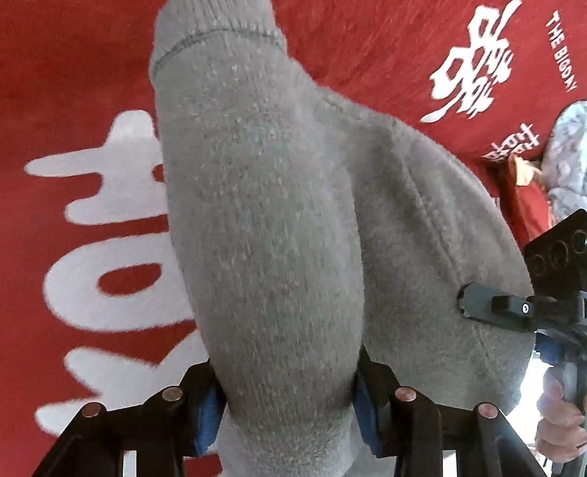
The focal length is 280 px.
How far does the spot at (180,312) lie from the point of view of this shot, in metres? About 0.164 metres.
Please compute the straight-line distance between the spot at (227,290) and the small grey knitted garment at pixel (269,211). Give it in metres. About 0.028 metres.
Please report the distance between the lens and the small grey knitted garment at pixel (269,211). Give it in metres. About 0.083 metres.
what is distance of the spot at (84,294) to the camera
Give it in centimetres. About 13.7 centimetres.
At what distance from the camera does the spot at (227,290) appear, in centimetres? About 8.4 centimetres.
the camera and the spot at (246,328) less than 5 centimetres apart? Nope.
